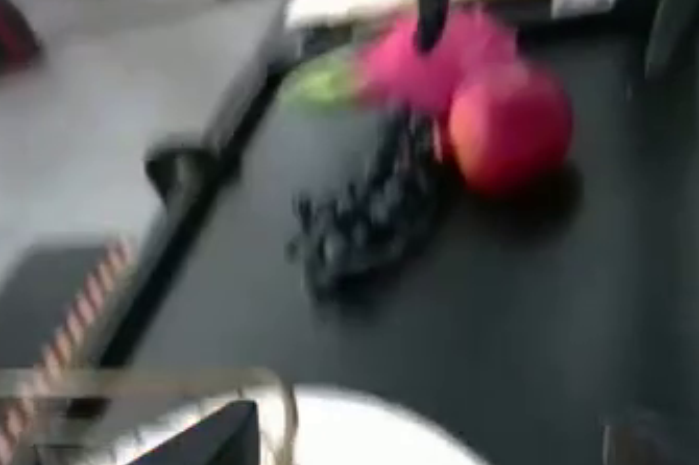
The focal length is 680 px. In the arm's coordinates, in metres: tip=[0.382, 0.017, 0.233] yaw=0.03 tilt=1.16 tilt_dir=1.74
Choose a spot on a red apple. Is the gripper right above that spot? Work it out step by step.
Red apple: pixel (510, 124)
Spot straight below the gripper: below the image
Offset right in the image ~ 0.035 m
Offset up in the image ~ 0.319 m
Image right, in the arm's axes = (cos(yaw), sin(yaw)) = (cos(0.03), sin(0.03)) = (1.000, 0.030)
Image up, in the arm's axes = (-sin(yaw), cos(yaw)) = (-0.030, 1.000)
Move = offset right * image right + offset up * image up = 0.035 * (1.000, 0.030) + 0.319 * (-0.030, 1.000) = (0.025, 0.320) m
Goal = tip + move = (0.382, 0.017) + (0.025, 0.320) = (0.407, 0.337) m
Distance to move = sqrt(0.025**2 + 0.320**2) = 0.321 m
Lined up (within 0.02 m)? 0.321 >= 0.02, so no
